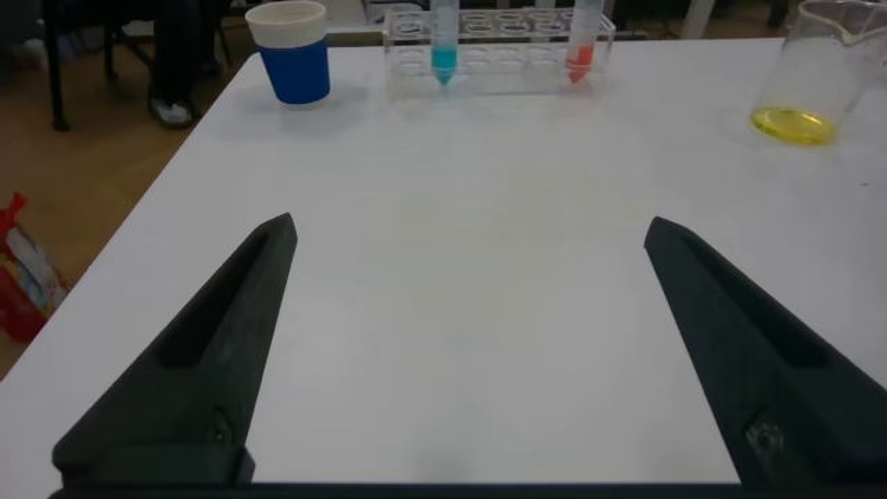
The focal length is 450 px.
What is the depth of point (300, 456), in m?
0.219
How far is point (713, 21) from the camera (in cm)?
286.2
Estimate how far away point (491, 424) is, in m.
0.229
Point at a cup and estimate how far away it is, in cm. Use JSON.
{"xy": [297, 61], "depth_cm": 43.9}
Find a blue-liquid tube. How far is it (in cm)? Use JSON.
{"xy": [448, 20], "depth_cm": 44.7}
